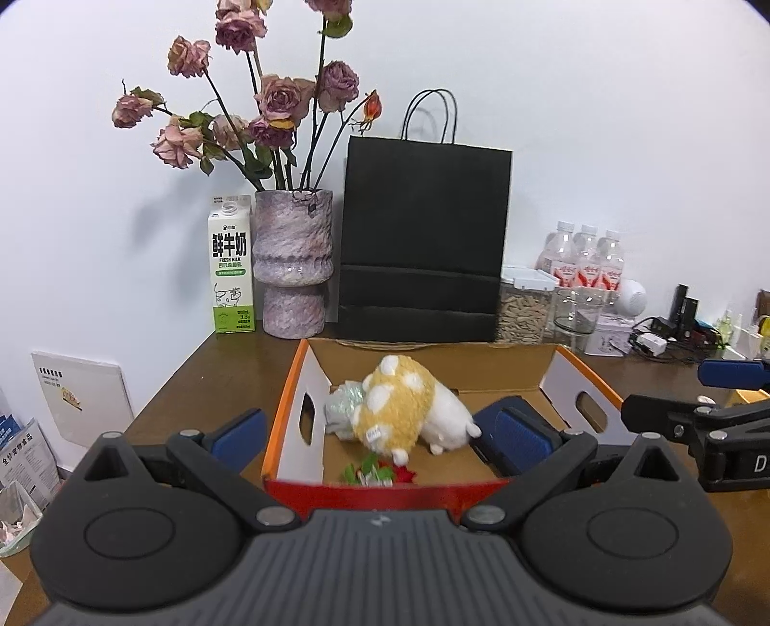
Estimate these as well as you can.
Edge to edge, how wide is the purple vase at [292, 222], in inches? It measures about 5.0 inches.
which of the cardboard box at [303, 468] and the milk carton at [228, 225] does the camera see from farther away The milk carton, by depth.
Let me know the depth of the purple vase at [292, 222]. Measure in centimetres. 50.6 centimetres, roughly.
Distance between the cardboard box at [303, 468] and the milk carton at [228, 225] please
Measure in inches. Around 16.7 inches, point to point.
